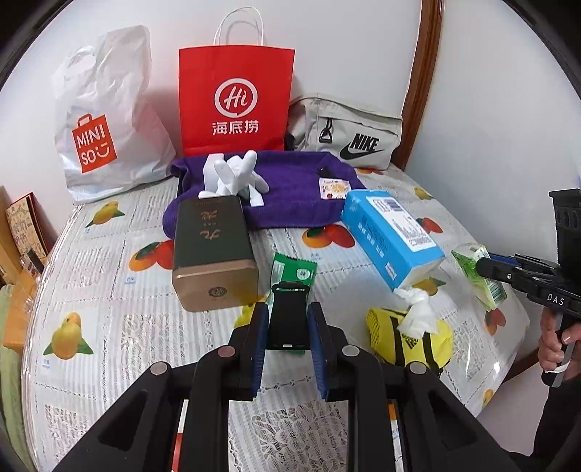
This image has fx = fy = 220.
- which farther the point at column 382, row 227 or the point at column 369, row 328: point at column 382, row 227
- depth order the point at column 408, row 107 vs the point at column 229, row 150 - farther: point at column 408, row 107
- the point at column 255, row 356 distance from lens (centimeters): 7.9
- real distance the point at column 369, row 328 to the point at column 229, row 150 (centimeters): 42.5
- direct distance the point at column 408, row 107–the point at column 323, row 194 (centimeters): 57.4
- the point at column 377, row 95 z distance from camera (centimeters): 55.1
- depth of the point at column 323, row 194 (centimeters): 40.8
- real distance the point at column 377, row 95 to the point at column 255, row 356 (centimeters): 78.8
